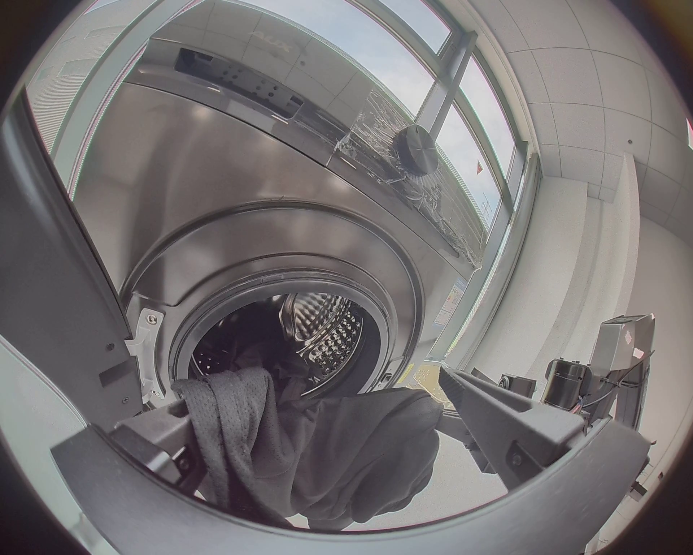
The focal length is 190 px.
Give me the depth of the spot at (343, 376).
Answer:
Maybe 0.373 metres.
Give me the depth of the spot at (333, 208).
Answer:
Maybe 0.170 metres.
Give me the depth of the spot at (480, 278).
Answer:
Maybe 1.751 metres.
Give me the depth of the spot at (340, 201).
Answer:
Maybe 0.169 metres.
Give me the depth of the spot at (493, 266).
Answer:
Maybe 1.761 metres.
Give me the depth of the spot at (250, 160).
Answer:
Maybe 0.120 metres.
